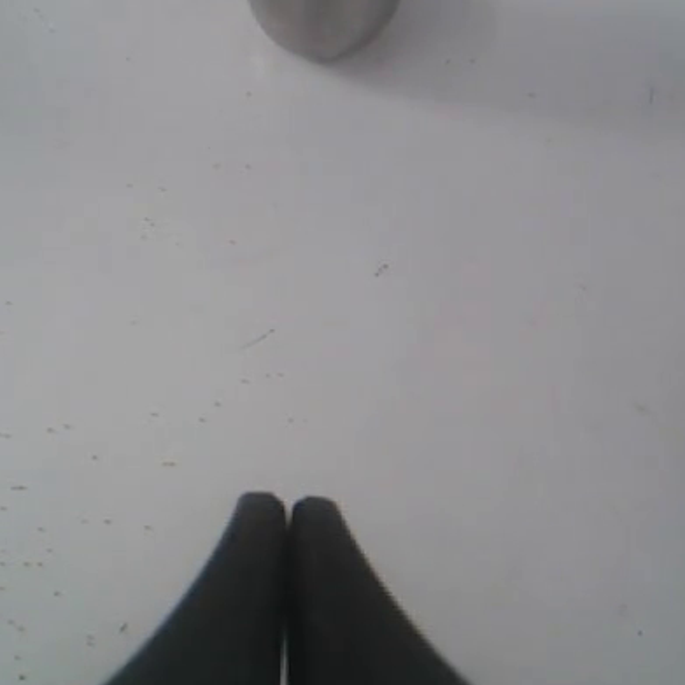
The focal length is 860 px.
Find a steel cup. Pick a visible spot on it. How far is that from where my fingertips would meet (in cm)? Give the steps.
Where the fingertips would meet: at (288, 579), depth ≈ 12.0 cm
Steel cup: at (323, 4), depth ≈ 37.5 cm
Ahead = object depth − fingertip depth = 37.5 − 12.0 = 25.5 cm
Right of the fingertips ≈ 1.4 cm
Down from the fingertips ≈ -18.1 cm
Straight-line distance = √(ahead² + right² + down²) = √(25.5² + 1.4² + (-18.1)²) = 31.3 cm
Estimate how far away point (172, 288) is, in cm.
37.5
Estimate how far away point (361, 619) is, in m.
0.085
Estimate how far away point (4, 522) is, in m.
0.340
